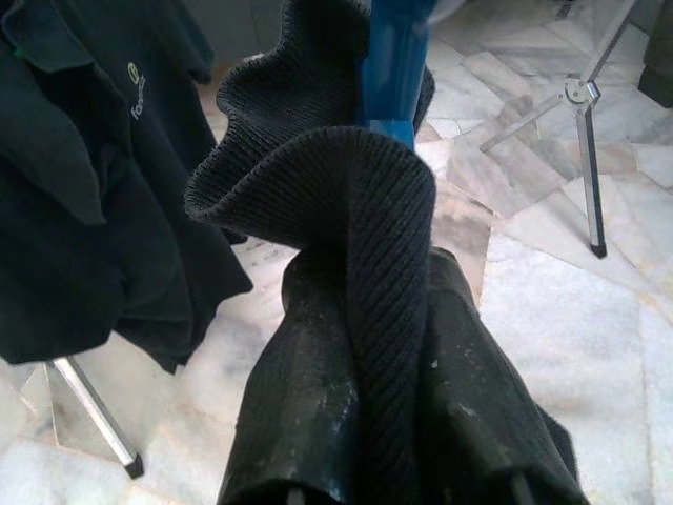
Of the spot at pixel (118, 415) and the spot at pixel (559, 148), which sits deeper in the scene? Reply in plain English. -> That would be the spot at pixel (559, 148).
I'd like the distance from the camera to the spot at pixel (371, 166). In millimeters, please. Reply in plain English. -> The depth is 61 millimeters.
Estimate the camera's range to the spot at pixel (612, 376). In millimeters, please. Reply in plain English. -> Around 826 millimeters.
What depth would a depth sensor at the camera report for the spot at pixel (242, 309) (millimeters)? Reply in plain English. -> It's about 954 millimeters away.
